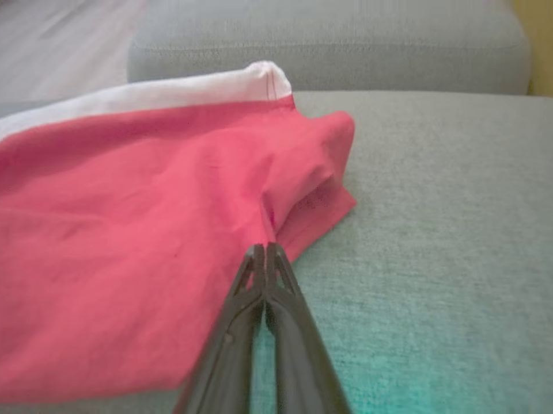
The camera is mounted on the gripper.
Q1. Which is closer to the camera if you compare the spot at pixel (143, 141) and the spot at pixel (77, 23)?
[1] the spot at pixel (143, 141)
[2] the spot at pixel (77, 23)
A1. 1

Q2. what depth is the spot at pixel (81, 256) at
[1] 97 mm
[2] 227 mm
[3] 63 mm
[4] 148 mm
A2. 1

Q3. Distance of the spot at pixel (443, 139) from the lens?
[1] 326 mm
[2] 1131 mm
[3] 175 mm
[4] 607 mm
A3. 3

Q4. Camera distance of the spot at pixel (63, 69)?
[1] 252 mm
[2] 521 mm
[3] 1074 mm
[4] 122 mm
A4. 3

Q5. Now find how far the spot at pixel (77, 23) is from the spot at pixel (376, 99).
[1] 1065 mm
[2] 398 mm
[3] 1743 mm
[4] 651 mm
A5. 3

